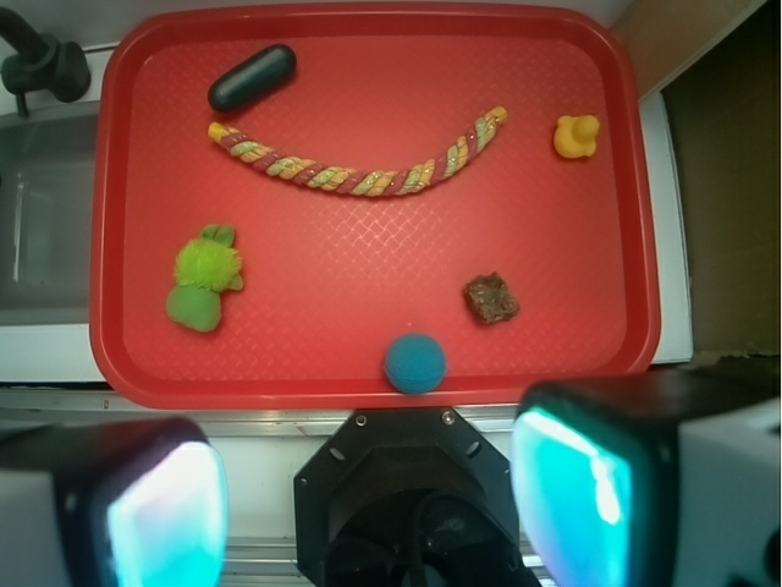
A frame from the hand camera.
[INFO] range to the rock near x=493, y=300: 285 millimeters
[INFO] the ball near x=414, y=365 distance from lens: 269 millimeters
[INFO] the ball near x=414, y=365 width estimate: 41 millimeters
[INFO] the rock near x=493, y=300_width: 32 millimeters
